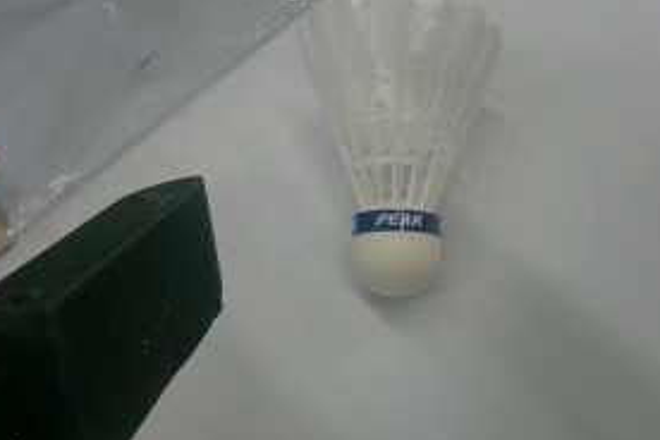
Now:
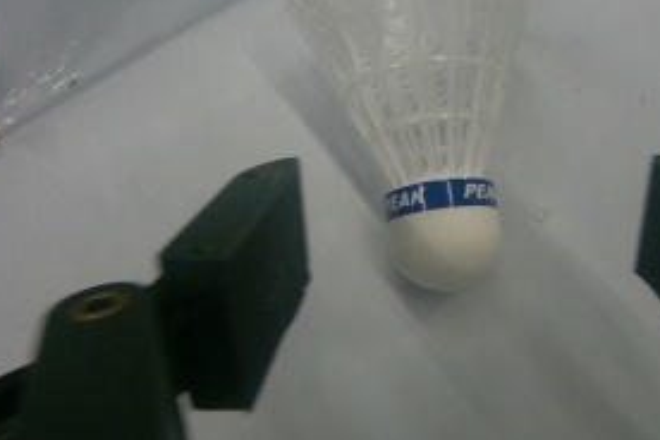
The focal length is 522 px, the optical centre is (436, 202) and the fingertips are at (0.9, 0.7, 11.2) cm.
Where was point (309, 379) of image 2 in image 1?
[265, 380]
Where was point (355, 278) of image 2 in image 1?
[323, 287]
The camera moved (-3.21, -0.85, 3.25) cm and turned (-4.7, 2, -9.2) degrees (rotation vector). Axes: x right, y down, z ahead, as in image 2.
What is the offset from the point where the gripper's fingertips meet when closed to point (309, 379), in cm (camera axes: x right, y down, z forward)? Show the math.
In image 1: (265, 380)
Lens distortion: small
Without the rotation = (265, 380) rotated by (4.7, -2, 9.2) degrees = (226, 305)
Parallax in x = 226 - 309 = -83 px
Pixels from centre = 226 - 436 = -210 px
Depth = (focal length * move right - pixels from centre * move ahead) / parallax = (522 * (-3.21) - (-210) * 3.25) / (-83) = (-1675.62 - (-682.5)) / (-83) = -993.12 / (-83) = 12.0 cm
Right of the camera = (x - centre x) * depth / focal length = (309 - 436) * 12.0 / 522 = -2.9 cm
Down from the camera = (y - centre y) * depth / focal length = (379 - 202) * 12.0 / 522 = 4.1 cm
Offset = (right, down, depth) - fingertips = (-2.9, 4.1, 12.0) - (0.9, 0.7, 11.2) = (-3.8, 3.4, 0.8) cm
Would closing now pinch that exact spot? no
